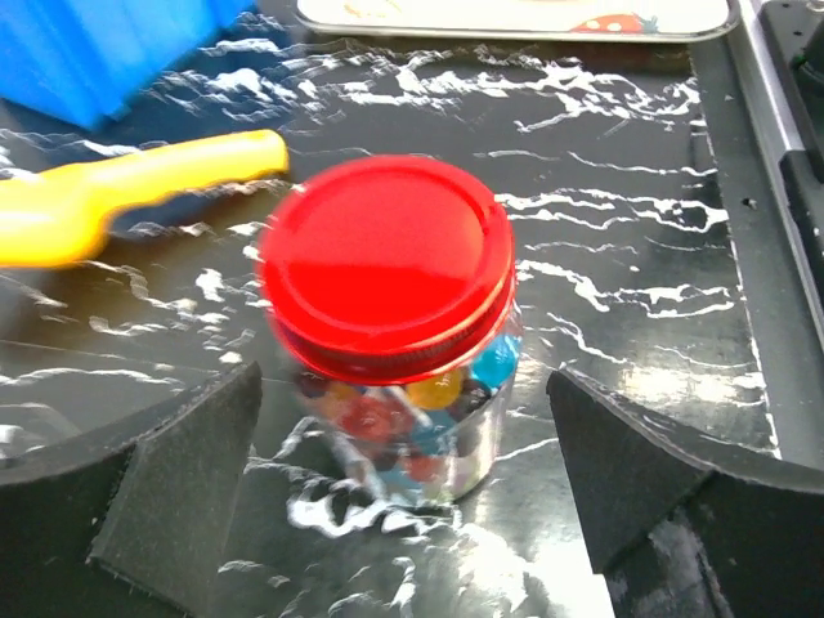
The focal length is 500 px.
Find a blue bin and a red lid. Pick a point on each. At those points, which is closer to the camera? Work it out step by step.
Blue bin: at (75, 57), depth ≈ 34.9 cm
Red lid: at (388, 271), depth ≈ 11.9 cm
Depths: 11.9 < 34.9
Closer to the camera: red lid
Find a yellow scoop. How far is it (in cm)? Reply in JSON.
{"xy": [58, 211], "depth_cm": 27.9}
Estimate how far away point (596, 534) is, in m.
0.101
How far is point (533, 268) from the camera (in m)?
0.275
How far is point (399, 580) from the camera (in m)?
0.196
